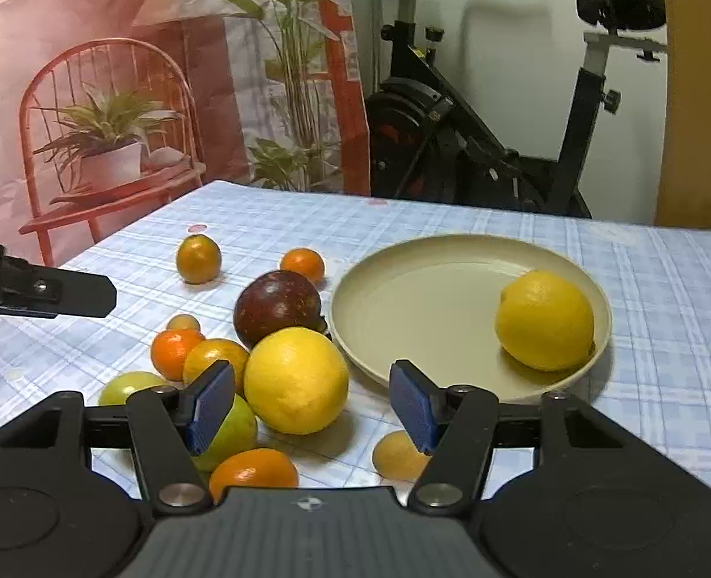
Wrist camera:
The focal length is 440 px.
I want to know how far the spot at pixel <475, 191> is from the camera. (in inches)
46.4in
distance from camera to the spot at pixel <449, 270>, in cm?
35.7cm
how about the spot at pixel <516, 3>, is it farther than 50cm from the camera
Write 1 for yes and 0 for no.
1
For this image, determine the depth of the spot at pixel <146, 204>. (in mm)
899mm
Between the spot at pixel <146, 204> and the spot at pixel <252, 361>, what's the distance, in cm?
82.7cm
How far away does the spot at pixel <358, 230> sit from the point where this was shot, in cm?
46.1cm
